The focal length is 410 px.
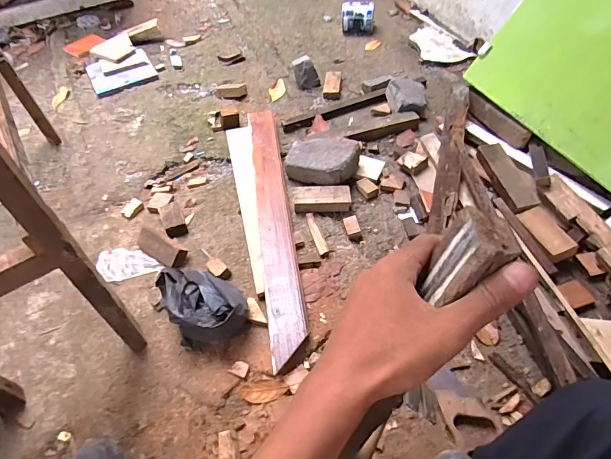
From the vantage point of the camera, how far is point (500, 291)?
0.233 m

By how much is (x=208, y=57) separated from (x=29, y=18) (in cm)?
103.8

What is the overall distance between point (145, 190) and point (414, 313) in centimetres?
115.5

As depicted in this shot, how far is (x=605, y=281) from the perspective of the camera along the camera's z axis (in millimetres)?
937

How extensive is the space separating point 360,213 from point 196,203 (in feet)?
1.550

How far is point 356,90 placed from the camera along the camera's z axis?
1.491m

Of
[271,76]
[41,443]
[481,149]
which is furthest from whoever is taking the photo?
[271,76]

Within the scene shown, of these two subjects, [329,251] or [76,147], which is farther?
[76,147]

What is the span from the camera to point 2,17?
1928 millimetres

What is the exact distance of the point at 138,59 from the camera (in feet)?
5.440

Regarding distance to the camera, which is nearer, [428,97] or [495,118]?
[495,118]

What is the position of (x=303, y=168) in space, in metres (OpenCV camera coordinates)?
(-0.007, -0.172, 1.159)

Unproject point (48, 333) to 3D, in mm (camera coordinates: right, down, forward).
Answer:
(-616, 248, 952)

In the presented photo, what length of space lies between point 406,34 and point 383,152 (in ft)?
2.301

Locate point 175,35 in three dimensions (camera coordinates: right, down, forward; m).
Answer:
(-0.596, -0.888, 1.846)

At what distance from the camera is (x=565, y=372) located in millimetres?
765

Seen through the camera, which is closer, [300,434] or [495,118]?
[300,434]

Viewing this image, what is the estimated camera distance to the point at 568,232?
101.3cm

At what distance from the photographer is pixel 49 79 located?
1694 millimetres

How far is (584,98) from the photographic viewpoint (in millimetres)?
1048

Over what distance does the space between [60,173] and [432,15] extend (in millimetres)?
1557

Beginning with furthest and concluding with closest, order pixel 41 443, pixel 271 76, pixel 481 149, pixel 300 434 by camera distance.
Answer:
pixel 271 76 → pixel 481 149 → pixel 41 443 → pixel 300 434

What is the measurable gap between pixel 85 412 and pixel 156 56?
141.6 centimetres
